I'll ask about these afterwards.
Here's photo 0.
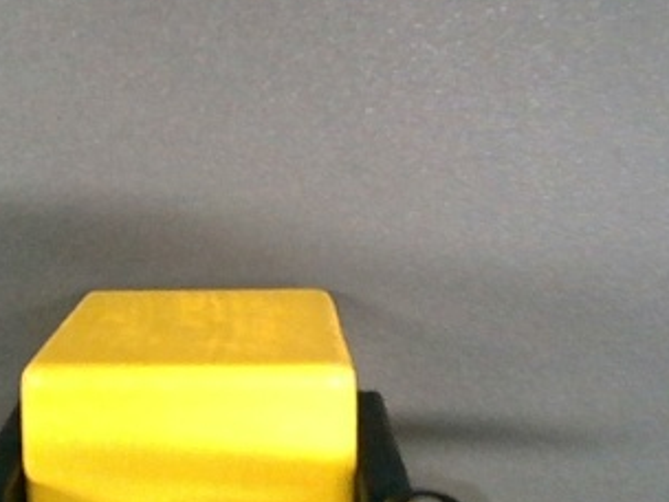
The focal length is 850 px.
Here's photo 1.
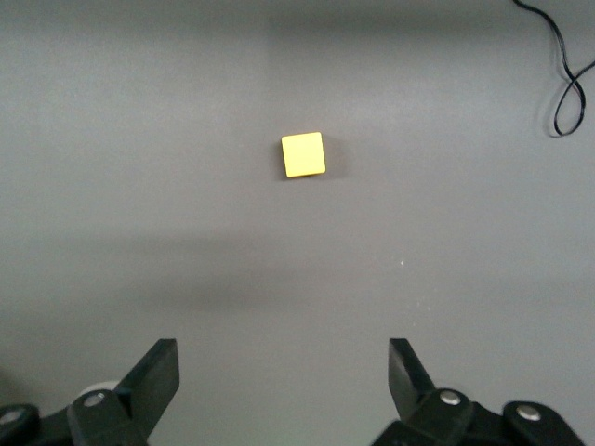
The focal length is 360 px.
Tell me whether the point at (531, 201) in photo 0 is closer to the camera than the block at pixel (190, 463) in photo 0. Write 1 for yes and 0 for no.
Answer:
0
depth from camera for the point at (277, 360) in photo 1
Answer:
57.7 cm.
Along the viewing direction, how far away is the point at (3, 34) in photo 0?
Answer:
I'd say 16.0 cm.
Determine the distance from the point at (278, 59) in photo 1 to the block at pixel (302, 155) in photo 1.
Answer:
13.7 cm
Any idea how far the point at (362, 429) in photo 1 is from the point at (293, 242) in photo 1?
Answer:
That's roughly 35.0 cm.
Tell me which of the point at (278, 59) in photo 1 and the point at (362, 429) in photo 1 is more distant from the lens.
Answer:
It would be the point at (362, 429) in photo 1.
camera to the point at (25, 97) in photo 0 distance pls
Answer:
16.3 cm, roughly.
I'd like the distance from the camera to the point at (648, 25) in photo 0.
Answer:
Close to 17.7 cm.
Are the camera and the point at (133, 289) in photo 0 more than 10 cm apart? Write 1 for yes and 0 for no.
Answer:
1
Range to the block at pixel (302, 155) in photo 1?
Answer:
45.4 cm, roughly.
